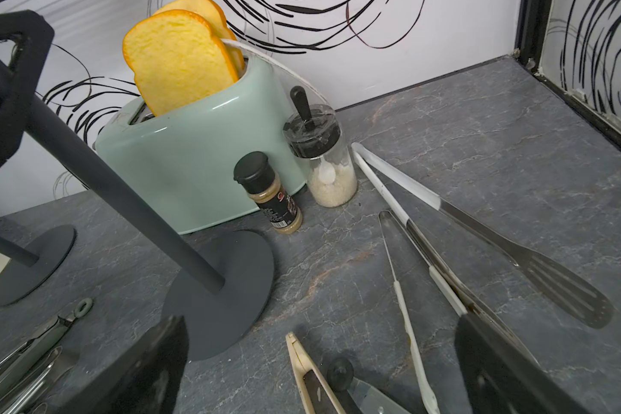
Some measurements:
Which way would a fan aimed from the mint-green toaster at the spice jar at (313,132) push the air, left or right as seen by the camera?
=> right
Which vertical edge of the picture, left or right, is furthest from the mint-green toaster?
=> right
